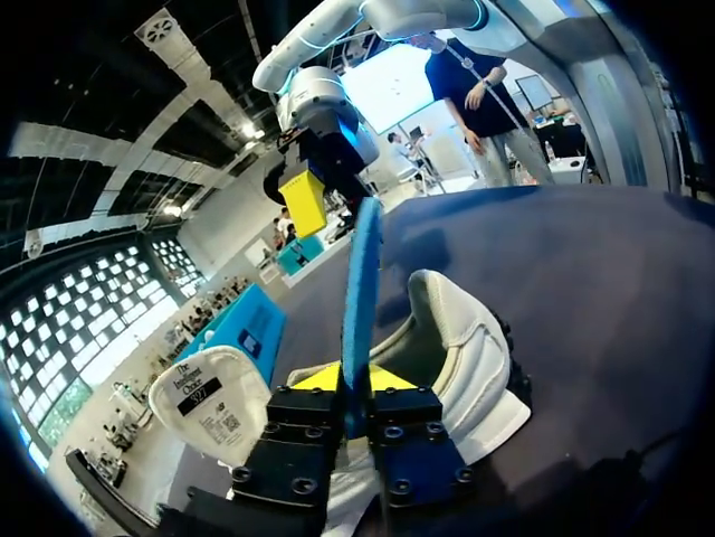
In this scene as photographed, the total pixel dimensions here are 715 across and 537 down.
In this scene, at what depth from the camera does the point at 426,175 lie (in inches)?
146.71

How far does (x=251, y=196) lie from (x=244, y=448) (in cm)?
718.7

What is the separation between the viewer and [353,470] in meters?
0.09

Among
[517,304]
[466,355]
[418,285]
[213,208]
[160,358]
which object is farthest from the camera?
[213,208]

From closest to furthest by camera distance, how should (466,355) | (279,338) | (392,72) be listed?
(466,355) → (279,338) → (392,72)

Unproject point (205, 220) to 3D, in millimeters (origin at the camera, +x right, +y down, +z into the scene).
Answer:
(-4765, -1684, 6270)

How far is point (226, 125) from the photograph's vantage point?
16.189 feet

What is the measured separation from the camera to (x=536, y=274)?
205 mm

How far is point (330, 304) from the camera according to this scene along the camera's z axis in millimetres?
538

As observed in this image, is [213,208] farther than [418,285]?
Yes

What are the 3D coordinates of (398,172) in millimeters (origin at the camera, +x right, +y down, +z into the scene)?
(720, -1701, 3678)

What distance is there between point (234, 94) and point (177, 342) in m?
6.96

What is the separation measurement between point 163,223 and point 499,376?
29.256 feet

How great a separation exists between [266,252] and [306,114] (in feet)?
20.44

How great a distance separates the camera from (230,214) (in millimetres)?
6281

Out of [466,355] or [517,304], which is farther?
[517,304]

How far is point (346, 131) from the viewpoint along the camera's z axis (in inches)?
9.41

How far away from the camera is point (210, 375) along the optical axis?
117mm

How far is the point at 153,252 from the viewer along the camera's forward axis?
557.6 centimetres

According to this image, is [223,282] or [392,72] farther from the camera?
[223,282]

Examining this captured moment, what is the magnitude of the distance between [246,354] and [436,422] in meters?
0.41

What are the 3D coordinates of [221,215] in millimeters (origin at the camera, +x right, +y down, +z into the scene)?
(-4099, -1802, 6273)

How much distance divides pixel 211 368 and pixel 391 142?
4123 mm
